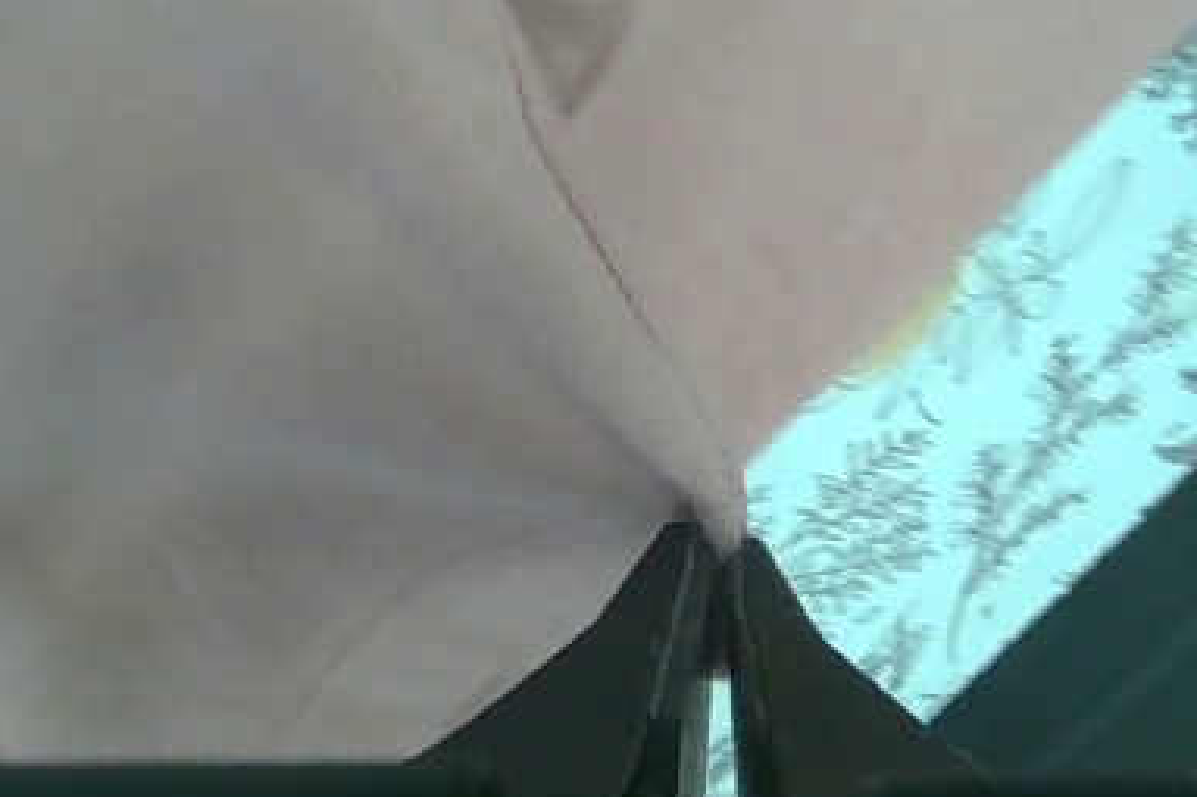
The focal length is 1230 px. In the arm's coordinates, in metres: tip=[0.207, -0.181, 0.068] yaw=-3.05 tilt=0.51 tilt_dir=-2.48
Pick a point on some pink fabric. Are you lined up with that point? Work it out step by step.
Pink fabric: pixel (360, 98)
Spot straight below the gripper: (600, 390)
Offset right in the picture ≈ -0.025 m
Offset up in the picture ≈ 0.045 m
Picture right, in the arm's axes = (cos(yaw), sin(yaw)) = (cos(-3.05), sin(-3.05)) = (-0.996, -0.091)
Picture up, in the arm's axes = (-sin(yaw), cos(yaw)) = (0.091, -0.996)
Move = offset right × picture right + offset up × picture up = -0.025 × (-0.996, -0.091) + 0.045 × (0.091, -0.996) = (0.029, -0.043) m
New position = tip + move = (0.207, -0.181) + (0.029, -0.043) = (0.236, -0.224) m
Length of the move = √(0.029² + (-0.043)²) = 0.052 m
Lined up (within 0.02 m)? 0.052 ≥ 0.02, so no
